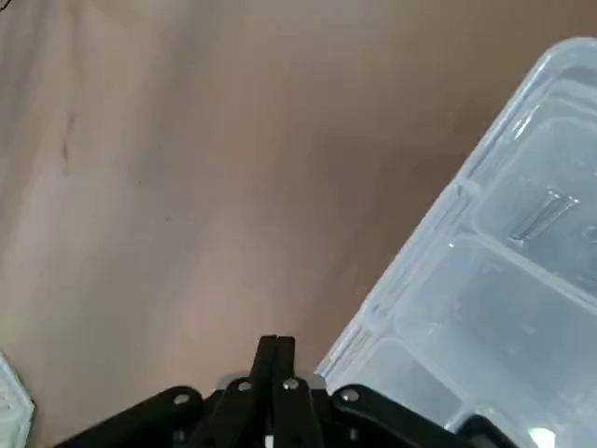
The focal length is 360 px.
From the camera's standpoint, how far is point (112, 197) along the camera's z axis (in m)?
0.51

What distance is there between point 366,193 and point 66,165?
1.890 feet

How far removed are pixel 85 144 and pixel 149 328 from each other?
13.95 inches

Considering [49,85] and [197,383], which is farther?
[49,85]

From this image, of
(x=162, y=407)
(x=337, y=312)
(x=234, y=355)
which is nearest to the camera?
(x=162, y=407)

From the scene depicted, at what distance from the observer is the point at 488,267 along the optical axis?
219 mm

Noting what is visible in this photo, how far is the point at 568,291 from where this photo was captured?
195mm

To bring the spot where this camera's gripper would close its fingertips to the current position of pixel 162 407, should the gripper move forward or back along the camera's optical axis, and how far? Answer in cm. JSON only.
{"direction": "back", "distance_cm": 5.7}

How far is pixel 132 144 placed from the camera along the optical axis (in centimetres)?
49.9

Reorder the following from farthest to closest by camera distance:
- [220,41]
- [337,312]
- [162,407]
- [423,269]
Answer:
[220,41]
[337,312]
[423,269]
[162,407]

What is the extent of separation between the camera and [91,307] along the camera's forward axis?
0.50 metres

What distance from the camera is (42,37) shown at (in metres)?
0.80

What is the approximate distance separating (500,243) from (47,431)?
64.6 centimetres

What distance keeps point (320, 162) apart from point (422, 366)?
0.573ft

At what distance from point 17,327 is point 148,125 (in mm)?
472

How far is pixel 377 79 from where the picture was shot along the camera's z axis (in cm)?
28.8

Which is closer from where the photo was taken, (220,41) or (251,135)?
(251,135)

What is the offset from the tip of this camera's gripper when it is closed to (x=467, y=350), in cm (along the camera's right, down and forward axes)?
(11.1, 2.2, 6.4)

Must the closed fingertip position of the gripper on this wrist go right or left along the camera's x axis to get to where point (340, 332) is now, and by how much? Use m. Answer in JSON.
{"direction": "right", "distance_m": 0.040}

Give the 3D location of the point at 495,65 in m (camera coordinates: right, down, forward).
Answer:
(0.130, -0.106, 0.237)

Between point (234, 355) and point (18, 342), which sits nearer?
point (234, 355)

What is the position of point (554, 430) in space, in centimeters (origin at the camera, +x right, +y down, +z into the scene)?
(13.5, 10.9, 19.1)

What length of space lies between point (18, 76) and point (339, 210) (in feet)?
3.19

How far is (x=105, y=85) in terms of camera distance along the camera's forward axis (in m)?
0.58

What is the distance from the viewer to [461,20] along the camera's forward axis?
0.26 metres

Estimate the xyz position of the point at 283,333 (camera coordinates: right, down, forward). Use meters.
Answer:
(-0.014, 0.092, 0.307)

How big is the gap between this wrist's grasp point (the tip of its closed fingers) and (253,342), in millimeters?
180
